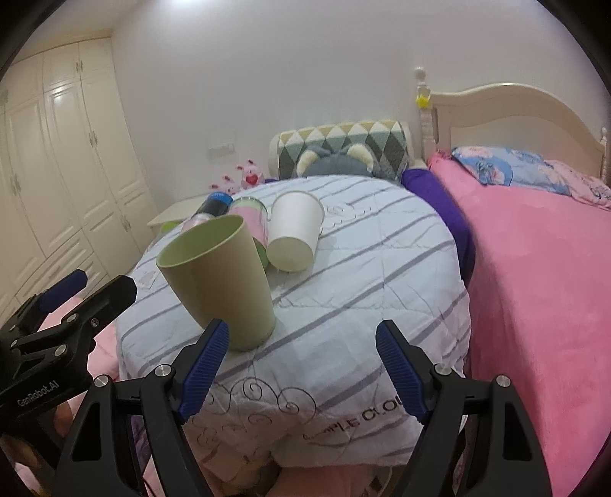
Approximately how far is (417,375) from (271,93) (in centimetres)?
144.3

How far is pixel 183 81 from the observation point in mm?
1095

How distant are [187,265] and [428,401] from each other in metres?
0.14

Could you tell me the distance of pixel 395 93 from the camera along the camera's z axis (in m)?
0.92

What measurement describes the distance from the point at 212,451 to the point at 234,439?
5.6cm

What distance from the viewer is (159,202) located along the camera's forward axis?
1.85 meters

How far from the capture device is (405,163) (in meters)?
0.95

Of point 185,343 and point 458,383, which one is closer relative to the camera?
point 458,383

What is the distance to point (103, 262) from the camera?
1.37 m

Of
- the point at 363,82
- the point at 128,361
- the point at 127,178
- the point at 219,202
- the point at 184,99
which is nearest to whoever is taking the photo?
the point at 128,361

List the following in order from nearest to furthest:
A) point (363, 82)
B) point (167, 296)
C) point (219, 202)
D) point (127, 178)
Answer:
1. point (167, 296)
2. point (219, 202)
3. point (363, 82)
4. point (127, 178)

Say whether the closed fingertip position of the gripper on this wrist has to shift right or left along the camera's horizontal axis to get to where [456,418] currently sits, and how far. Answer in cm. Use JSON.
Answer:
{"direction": "right", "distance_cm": 4.5}

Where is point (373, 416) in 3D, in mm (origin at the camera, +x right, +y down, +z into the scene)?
(58, 124, 155)

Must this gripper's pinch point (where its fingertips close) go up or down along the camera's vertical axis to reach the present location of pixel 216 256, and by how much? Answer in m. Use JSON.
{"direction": "up", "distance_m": 0.040}

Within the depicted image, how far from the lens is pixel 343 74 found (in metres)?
0.93

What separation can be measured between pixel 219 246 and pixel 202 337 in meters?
0.07

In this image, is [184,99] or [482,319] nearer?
[482,319]

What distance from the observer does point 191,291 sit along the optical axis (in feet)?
0.49

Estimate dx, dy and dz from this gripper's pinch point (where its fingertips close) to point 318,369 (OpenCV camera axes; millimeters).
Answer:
(12, 44, 37)

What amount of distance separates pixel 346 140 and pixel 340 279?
99.9 cm

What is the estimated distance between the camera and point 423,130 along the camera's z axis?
975 mm

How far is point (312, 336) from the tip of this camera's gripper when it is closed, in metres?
0.07

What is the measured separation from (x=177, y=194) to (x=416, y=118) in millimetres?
1835

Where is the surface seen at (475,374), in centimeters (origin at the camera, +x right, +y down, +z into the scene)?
(42.2, 27.2, 40.6)

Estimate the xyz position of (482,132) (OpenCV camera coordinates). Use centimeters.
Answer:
(97.9, -70.3, 84.2)

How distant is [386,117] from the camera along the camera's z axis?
3.358 ft

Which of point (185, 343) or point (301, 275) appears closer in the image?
point (185, 343)
